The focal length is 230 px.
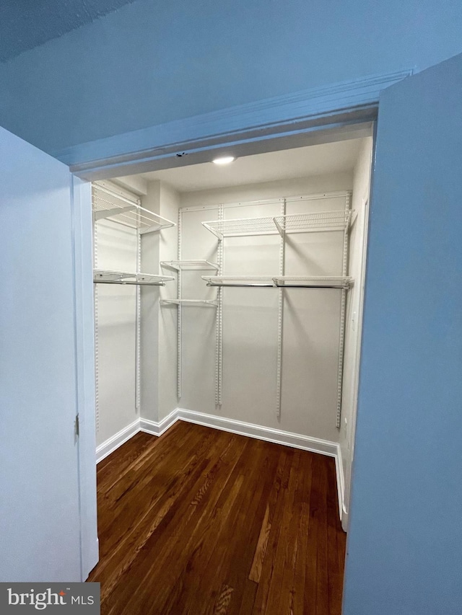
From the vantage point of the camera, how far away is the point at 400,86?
0.56 metres

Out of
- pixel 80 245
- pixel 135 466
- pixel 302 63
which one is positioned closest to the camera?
pixel 302 63

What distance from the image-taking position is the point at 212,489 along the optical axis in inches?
70.5

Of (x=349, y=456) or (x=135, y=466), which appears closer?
(x=349, y=456)

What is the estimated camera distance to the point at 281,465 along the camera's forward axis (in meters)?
2.05

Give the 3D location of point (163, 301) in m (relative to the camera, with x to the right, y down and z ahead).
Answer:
(-0.69, -0.06, 2.37)

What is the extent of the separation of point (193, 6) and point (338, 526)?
2.69m

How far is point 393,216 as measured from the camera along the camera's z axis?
0.57m

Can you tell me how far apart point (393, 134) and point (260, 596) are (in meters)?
1.97

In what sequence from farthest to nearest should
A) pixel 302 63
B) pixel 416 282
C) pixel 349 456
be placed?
1. pixel 349 456
2. pixel 302 63
3. pixel 416 282

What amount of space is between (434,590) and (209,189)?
278 centimetres

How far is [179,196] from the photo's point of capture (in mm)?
2547

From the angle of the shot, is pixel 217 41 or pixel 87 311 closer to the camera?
pixel 217 41

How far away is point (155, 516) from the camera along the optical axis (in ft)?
5.13

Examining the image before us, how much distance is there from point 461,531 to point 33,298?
1.41 meters

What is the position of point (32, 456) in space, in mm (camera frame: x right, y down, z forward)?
(-753, 565, 884)

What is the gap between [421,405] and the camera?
56 cm

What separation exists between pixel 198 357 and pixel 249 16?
2.43 metres

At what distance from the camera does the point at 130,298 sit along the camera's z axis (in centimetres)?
228

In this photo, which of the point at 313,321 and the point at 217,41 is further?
the point at 313,321

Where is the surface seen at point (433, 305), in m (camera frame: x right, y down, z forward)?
(0.47, -0.01, 0.54)

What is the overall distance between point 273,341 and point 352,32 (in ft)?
6.59

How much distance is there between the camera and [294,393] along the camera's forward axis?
2.27 metres
